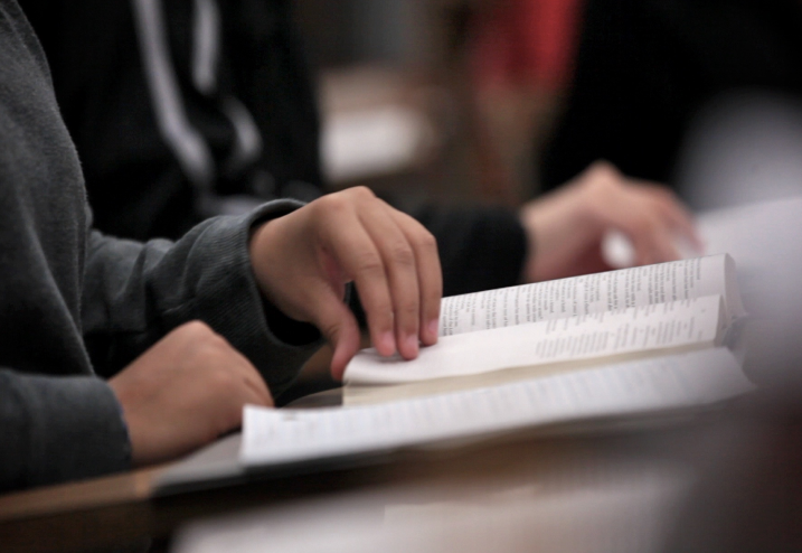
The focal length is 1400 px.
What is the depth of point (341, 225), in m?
0.64
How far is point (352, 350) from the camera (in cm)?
64.5
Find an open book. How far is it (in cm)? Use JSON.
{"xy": [511, 372], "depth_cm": 59.2}
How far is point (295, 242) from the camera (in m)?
0.66
